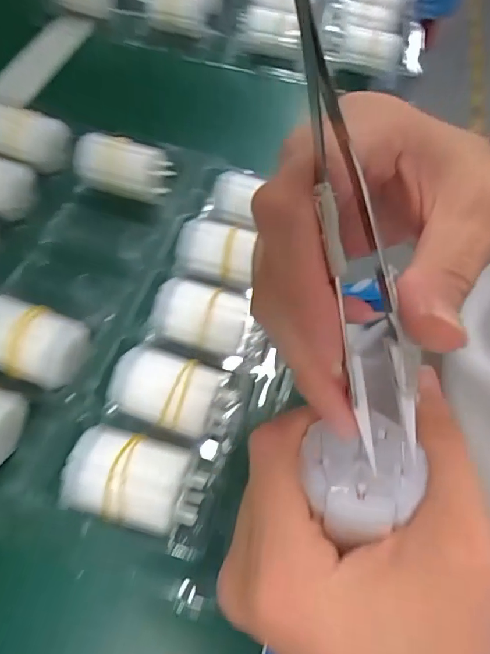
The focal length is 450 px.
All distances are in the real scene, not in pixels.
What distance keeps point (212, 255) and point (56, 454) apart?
15.3cm

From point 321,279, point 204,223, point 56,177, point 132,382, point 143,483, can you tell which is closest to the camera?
point 321,279

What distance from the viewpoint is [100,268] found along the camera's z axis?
31.9 cm

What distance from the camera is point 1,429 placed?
0.228 m

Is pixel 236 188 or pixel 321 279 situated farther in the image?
pixel 236 188

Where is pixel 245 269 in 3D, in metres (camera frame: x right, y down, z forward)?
(0.000, -0.037, 0.292)

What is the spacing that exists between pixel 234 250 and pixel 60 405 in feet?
0.473

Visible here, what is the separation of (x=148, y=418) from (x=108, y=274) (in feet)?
0.409

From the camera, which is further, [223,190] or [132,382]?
[223,190]

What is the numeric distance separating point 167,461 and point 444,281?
157 mm

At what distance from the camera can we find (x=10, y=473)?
0.238 m

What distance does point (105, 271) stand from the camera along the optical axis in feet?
1.044

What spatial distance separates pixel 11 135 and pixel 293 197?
0.306 metres

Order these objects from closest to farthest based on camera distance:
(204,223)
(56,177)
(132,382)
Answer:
(132,382)
(204,223)
(56,177)

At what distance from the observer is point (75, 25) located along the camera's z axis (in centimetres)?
47.3

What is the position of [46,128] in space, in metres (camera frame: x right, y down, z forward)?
(-0.150, -0.149, 0.338)

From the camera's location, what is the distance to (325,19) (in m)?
0.480

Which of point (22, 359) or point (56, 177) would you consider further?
point (56, 177)

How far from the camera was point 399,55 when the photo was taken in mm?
463

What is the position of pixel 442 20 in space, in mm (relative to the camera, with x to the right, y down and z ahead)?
(741, -1153, 1751)

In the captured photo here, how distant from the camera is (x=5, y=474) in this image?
0.776ft

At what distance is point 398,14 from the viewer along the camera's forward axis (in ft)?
1.600

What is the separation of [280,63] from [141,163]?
0.782 feet
